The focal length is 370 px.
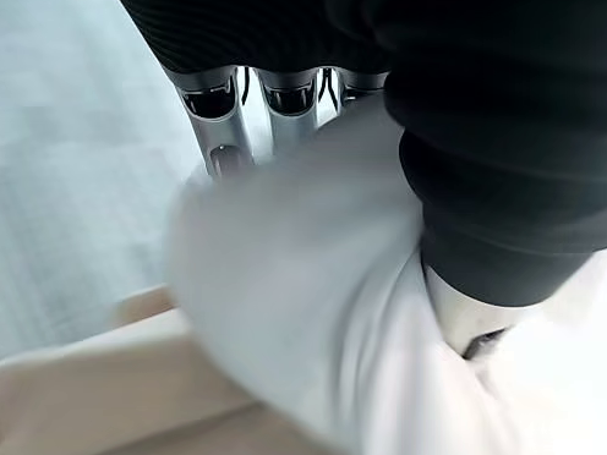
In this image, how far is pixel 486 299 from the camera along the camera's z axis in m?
0.09

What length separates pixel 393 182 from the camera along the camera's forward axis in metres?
0.11

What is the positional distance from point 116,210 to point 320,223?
70.8 cm

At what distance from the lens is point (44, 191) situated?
676mm

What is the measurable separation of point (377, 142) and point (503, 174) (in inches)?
1.96

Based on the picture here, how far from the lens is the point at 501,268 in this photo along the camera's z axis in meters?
0.08

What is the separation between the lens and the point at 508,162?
61 millimetres

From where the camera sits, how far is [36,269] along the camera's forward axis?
602mm

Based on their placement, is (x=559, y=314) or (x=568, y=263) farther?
(x=559, y=314)

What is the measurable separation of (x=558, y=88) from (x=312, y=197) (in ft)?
0.23

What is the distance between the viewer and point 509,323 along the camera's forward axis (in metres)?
0.09

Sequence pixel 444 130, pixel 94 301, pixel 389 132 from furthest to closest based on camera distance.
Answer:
pixel 94 301 > pixel 389 132 > pixel 444 130

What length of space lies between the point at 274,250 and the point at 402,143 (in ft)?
0.16

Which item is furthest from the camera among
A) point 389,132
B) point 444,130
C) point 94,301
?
point 94,301

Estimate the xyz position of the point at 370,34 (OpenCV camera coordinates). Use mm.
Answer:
(12, -34, 67)

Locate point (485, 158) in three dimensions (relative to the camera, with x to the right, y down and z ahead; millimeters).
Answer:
(31, -12, 63)

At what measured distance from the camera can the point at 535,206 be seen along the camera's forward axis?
6.6 cm

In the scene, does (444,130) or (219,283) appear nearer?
(444,130)

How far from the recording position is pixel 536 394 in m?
0.12

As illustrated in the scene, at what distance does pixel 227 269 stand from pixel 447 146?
7.9cm

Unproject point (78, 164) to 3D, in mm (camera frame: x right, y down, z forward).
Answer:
(-417, -115, 736)

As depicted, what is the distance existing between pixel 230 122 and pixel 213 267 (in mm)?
49

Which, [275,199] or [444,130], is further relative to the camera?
[275,199]
